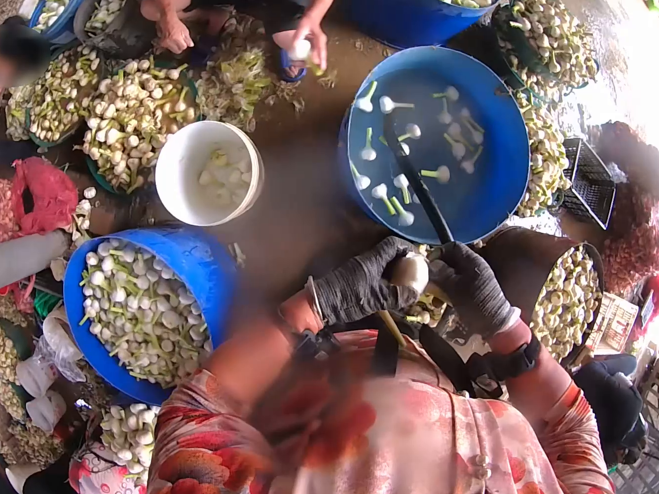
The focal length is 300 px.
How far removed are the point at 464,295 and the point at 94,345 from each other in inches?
45.89

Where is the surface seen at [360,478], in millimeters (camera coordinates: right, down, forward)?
(26, 155, 160)

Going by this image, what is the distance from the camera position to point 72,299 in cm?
75.3

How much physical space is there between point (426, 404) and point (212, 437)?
19.3cm

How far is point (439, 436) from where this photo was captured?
0.653 ft

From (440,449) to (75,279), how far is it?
1101 millimetres

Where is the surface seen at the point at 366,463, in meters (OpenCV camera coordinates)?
(0.030, 0.150, 0.171)

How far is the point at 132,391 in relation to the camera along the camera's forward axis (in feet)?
2.775

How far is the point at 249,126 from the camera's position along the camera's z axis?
1.133 m

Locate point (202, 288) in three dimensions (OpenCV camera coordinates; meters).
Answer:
(-0.362, 0.117, 0.808)

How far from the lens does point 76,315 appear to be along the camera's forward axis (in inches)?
30.87

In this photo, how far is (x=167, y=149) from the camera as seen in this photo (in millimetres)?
762

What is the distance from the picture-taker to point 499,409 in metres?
0.238

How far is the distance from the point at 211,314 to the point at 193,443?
0.641 m

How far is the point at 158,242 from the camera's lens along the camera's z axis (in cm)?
78.5

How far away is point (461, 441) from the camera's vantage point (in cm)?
19.4

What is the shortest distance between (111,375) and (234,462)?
0.984 meters

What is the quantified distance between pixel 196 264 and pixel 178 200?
0.205 meters
